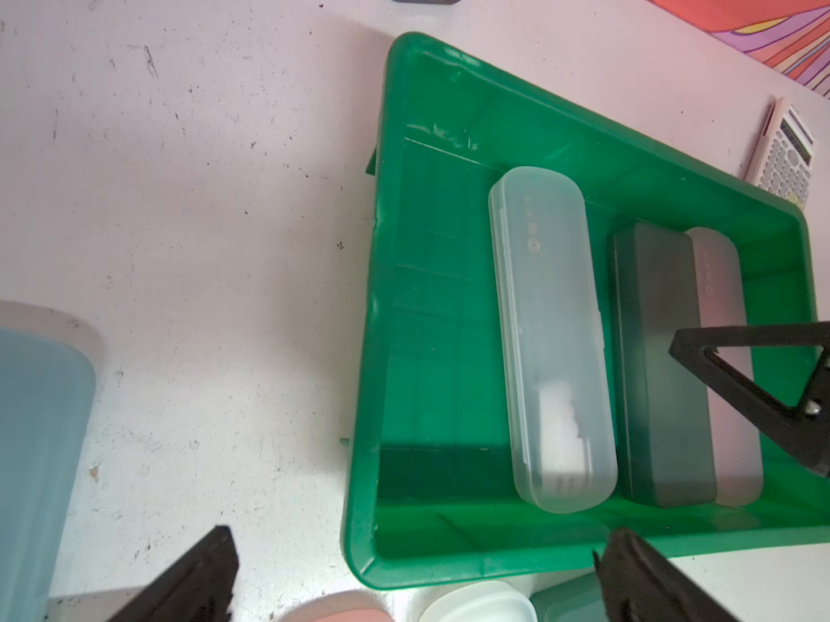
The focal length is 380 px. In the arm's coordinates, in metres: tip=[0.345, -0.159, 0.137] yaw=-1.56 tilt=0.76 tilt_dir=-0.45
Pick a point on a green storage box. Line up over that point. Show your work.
Green storage box: at (440, 522)
Where the gripper would land: (356, 498)
Error right in the image ≈ 0.054 m
Error up in the image ≈ -0.022 m
Image right, in the arm's axes = (cos(yaw), sin(yaw)) = (cos(-1.56), sin(-1.56)) = (0.011, -1.000)
Image up, in the arm's axes = (-sin(yaw), cos(yaw)) = (1.000, 0.011)
Move = error right · image right + error up · image up = 0.054 · (0.011, -1.000) + (-0.022) · (1.000, 0.011) = (-0.021, -0.054) m
Target = tip + move = (0.345, -0.159) + (-0.021, -0.054) = (0.324, -0.213) m
Distance to move = √((-0.021)² + (-0.054)²) = 0.058 m
Already lined up (within 0.02 m)? 0.058 ≥ 0.02, so no
